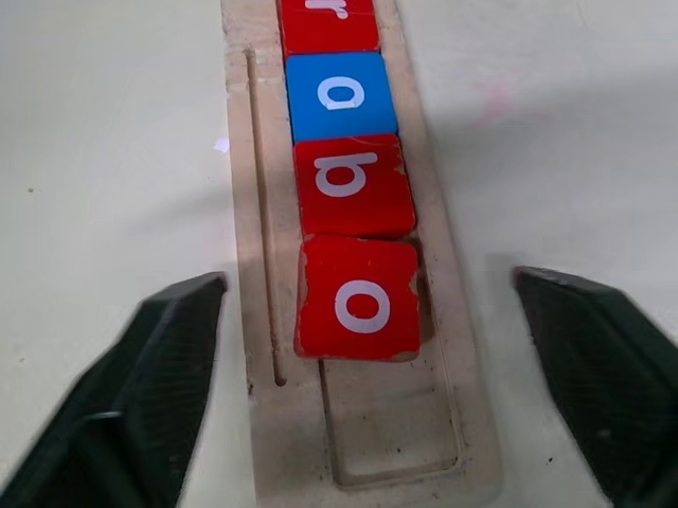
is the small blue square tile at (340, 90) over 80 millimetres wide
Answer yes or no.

no

